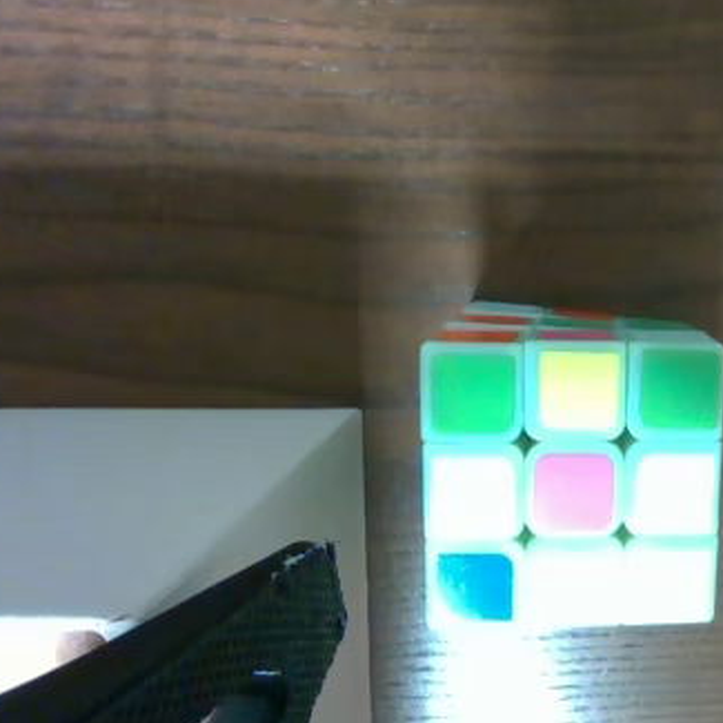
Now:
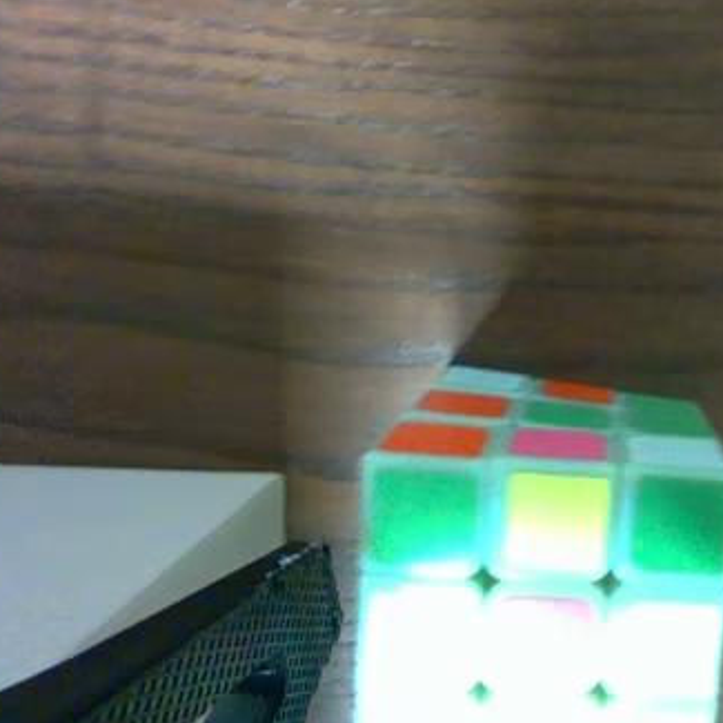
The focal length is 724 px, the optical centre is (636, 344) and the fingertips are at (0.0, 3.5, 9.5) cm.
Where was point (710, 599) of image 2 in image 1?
[707, 450]
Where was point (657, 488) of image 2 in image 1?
[659, 358]
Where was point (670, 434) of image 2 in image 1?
[666, 329]
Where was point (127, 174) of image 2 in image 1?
[190, 152]
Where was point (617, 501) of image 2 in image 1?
[627, 371]
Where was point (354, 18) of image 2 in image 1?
[377, 8]
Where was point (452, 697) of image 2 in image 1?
[503, 543]
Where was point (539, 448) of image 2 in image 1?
[561, 337]
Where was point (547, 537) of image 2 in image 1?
[572, 403]
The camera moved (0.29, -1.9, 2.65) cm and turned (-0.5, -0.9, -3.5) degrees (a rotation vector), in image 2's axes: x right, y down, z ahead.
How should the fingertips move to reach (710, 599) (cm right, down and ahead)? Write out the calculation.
Match in image 1: (707, 450)
Lens distortion: small
With the camera's turn undone = (707, 450) rotated by (0.5, 0.9, 3.5) degrees = (712, 448)
Parallax in y = 448 - 599 = -151 px
Pixels from centre = 448 - 344 = 104 px
Depth = (focal length * move down - pixels from centre * move ahead) / parallax = (724 * (-1.9) - 104 * 2.65) / (-151) = (-1375.6 - 275.6) / (-151) = -1651.2 / (-151) = 10.9 cm
Right of the camera = (x - centre x) * depth / focal length = (710 - 636) * 10.9 / 724 = 1.1 cm
Down from the camera = (y - centre y) * depth / focal length = (599 - 344) * 10.9 / 724 = 3.8 cm
Offset = (right, down, depth) - fingertips = (1.1, 3.8, 10.9) - (0.0, 3.5, 9.5) = (1.1, 0.3, 1.4) cm
If I closed now, would that point be between the fingertips? maybe
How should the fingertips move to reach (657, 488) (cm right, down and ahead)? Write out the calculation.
Match in image 1: (659, 358)
Lens distortion: small
With the camera's turn undone = (659, 358) rotated by (0.5, 0.9, 3.5) degrees = (670, 353)
Parallax in y = 353 - 488 = -135 px
Pixels from centre = 353 - 344 = 9 px
Depth = (focal length * move down - pixels from centre * move ahead) / parallax = (724 * (-1.9) - 9 * 2.65) / (-135) = (-1375.6 - 23.85) / (-135) = -1399.45 / (-135) = 10.4 cm
Right of the camera = (x - centre x) * depth / focal length = (657 - 636) * 10.4 / 724 = 0.3 cm
Down from the camera = (y - centre y) * depth / focal length = (488 - 344) * 10.4 / 724 = 2.1 cm
Offset = (right, down, depth) - fingertips = (0.3, 2.1, 10.4) - (0.0, 3.5, 9.5) = (0.3, -1.4, 0.9) cm
If I closed now, would that point be between the fingertips? maybe
